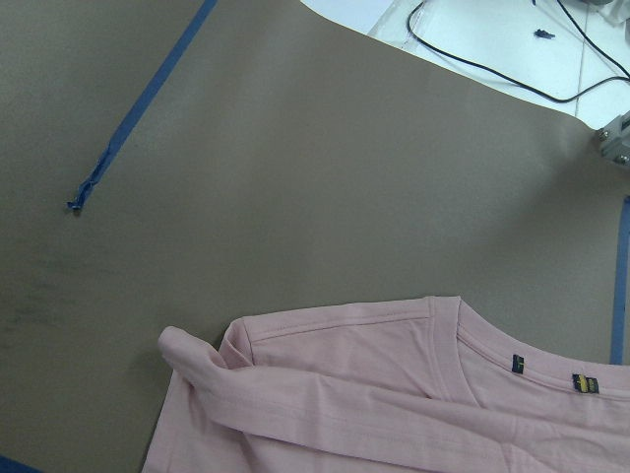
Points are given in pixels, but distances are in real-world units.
the spot at x=234, y=189 distance from the spot at x=565, y=433	0.282 meters
the spot at x=234, y=189 vs the spot at x=171, y=355 farther	The spot at x=234, y=189
nearer of the spot at x=364, y=206 and the spot at x=152, y=401	The spot at x=152, y=401
depth of the spot at x=485, y=339	0.322 meters
Euclidean distance the spot at x=94, y=164 to the spot at x=152, y=401	0.167 meters
the spot at x=565, y=433 depth (from camera)	0.307 meters
the spot at x=94, y=164 z-depth	0.320 meters
